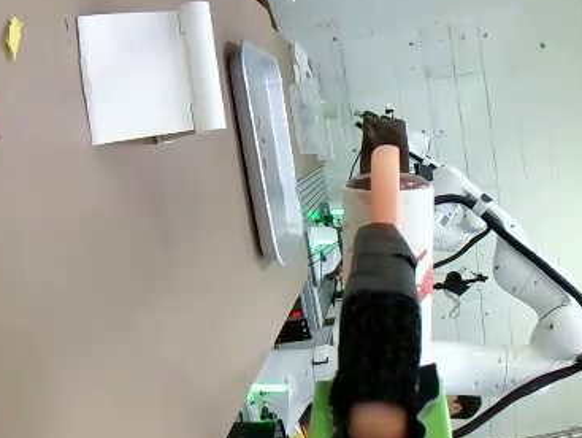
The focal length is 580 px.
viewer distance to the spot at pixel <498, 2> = 3621 mm
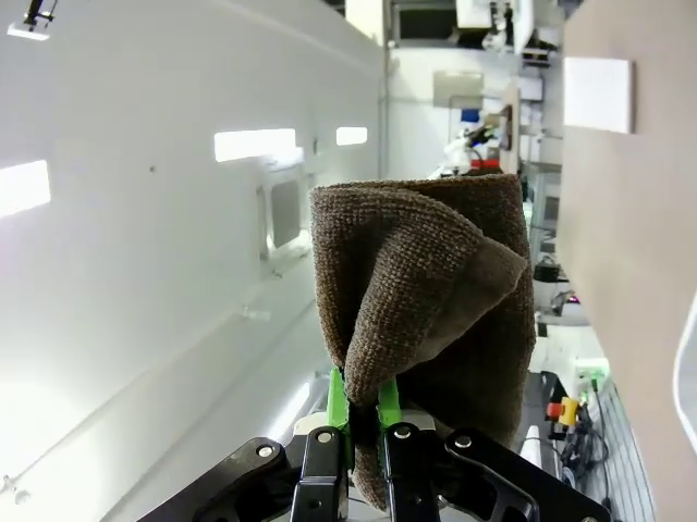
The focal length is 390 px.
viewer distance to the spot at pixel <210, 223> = 2349 mm
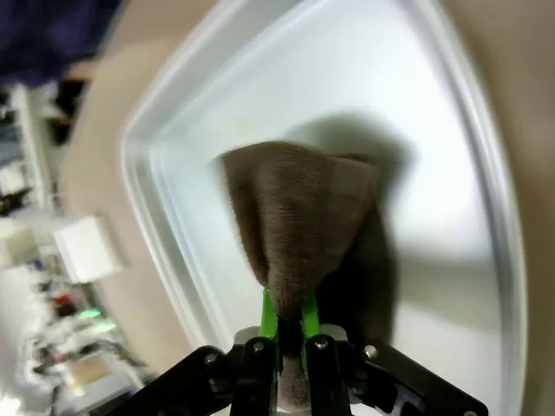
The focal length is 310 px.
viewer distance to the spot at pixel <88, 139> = 437 mm
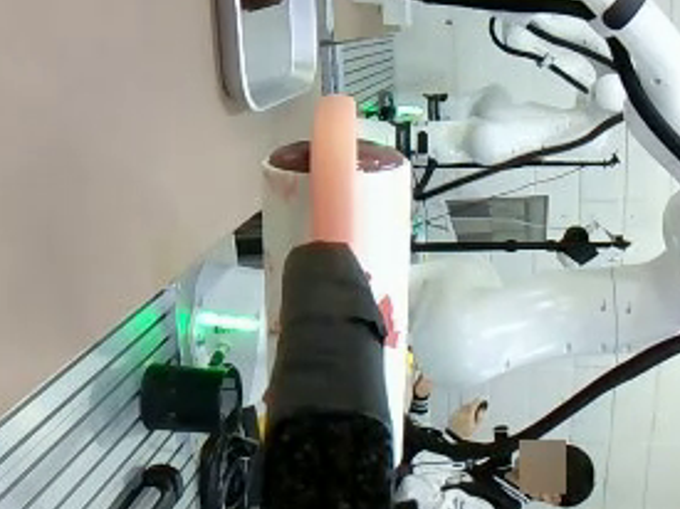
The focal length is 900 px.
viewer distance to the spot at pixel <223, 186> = 841 mm
